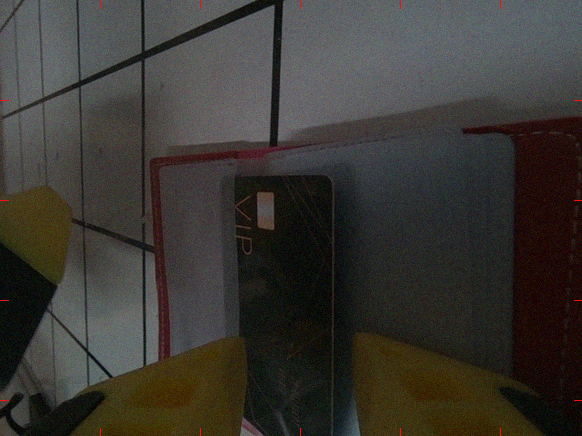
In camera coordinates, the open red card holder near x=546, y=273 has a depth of 2.7 inches.
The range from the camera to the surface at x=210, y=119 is 5.8 inches.
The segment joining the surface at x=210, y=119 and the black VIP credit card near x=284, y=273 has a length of 3.0 inches.
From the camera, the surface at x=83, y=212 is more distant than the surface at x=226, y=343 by 7.1 inches.
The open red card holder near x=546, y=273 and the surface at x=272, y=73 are 3.8 inches apart.
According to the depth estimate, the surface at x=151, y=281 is 7.6 inches from the camera.
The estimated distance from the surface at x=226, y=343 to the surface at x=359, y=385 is 1.3 inches.
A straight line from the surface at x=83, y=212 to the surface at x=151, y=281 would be 4.4 inches long.
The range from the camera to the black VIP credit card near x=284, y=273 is 4.1 inches.
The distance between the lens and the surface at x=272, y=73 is 4.8 inches.
